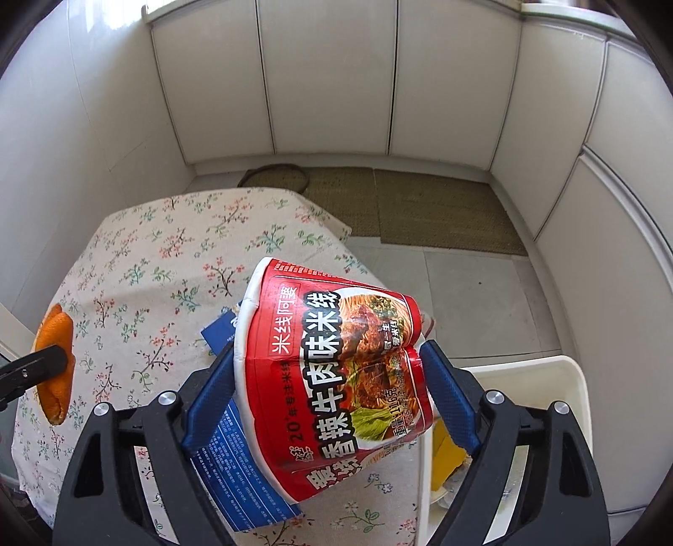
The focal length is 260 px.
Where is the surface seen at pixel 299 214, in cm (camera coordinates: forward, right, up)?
(33.8, -4.3, 8.4)

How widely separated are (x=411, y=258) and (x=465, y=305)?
18.0 cm

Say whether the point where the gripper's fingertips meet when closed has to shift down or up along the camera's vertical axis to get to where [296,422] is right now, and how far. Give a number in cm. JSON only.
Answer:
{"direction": "down", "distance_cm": 2.3}

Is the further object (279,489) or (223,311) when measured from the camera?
(223,311)

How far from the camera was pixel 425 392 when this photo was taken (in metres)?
0.11

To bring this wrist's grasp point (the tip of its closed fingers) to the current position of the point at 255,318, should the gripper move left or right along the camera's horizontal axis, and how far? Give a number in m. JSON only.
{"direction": "left", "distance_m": 0.035}

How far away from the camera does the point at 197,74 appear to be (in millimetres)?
566

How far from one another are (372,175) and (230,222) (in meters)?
0.67

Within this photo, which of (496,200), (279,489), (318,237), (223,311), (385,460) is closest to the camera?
(279,489)

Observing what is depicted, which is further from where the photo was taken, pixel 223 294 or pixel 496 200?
pixel 496 200

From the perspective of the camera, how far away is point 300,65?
57.5 centimetres

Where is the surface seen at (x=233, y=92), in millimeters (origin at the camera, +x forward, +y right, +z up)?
(641, -320, 602)

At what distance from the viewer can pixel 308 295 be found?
125 mm

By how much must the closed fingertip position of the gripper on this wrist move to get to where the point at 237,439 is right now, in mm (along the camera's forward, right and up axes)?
(18, -67, -76)

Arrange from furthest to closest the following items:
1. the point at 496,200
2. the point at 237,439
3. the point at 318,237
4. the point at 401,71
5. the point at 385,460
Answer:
the point at 496,200 > the point at 401,71 > the point at 318,237 > the point at 385,460 > the point at 237,439

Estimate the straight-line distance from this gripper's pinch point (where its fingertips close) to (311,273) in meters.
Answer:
0.04

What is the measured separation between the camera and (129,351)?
223 mm

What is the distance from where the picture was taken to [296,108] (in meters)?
0.70

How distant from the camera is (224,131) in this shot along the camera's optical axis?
759mm

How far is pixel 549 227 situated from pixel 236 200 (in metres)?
0.71

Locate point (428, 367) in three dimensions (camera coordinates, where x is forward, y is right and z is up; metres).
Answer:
(0.101, 0.041, -0.038)

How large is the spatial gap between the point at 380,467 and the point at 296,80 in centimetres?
88.8

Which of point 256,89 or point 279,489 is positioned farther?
point 256,89

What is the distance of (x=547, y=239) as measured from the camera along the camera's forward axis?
493 millimetres

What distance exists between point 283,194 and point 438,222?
52.4cm

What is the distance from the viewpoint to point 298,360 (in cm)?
10.1

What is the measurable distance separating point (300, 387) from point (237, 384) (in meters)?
0.03
